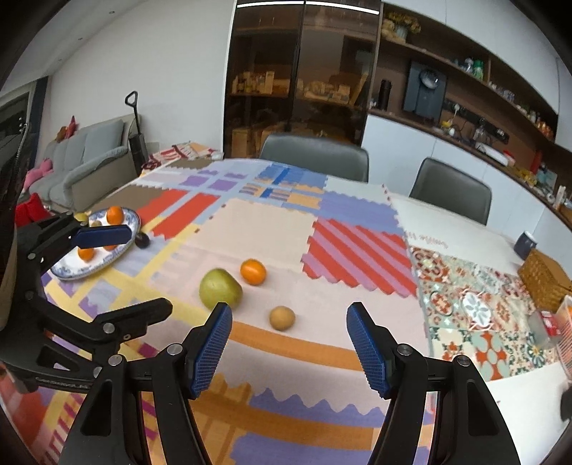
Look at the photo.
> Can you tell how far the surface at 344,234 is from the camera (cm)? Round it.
roughly 40 centimeters
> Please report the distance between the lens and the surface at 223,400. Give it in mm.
roughly 162 millimeters
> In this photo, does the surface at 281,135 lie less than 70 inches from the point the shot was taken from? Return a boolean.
true
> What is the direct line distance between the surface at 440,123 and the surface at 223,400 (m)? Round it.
roughly 1.70 meters
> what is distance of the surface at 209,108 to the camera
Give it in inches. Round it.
roughly 56 inches
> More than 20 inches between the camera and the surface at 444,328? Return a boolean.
false
